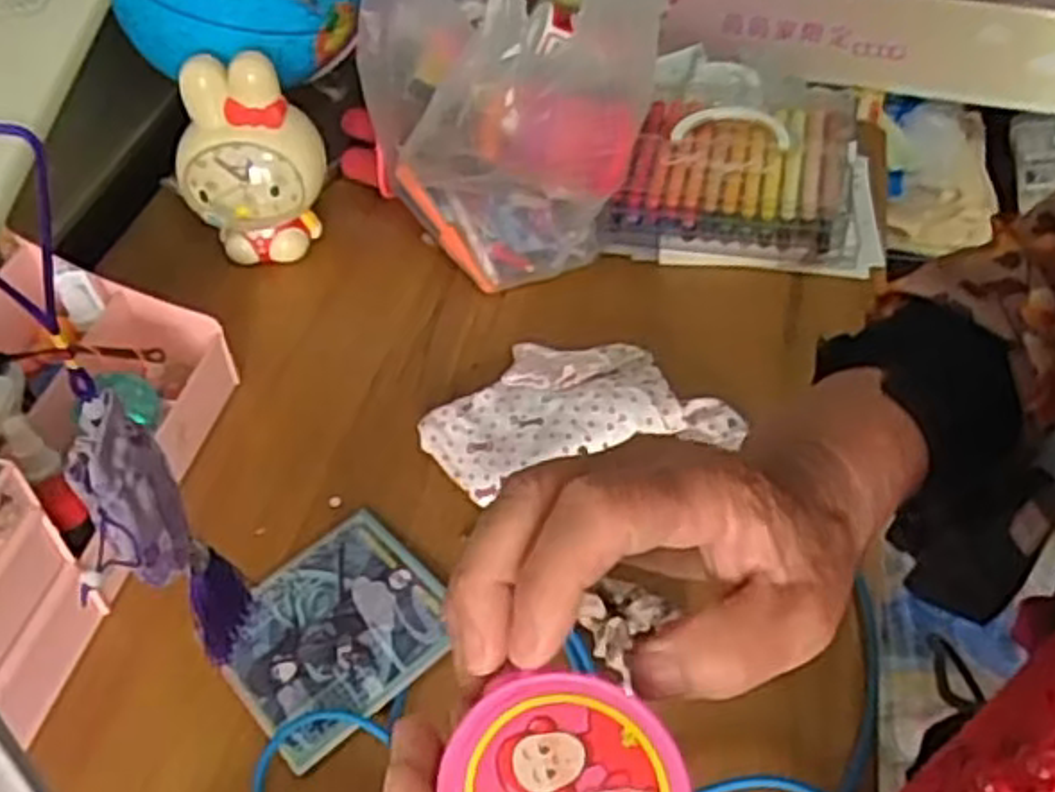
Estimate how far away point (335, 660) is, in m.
0.67
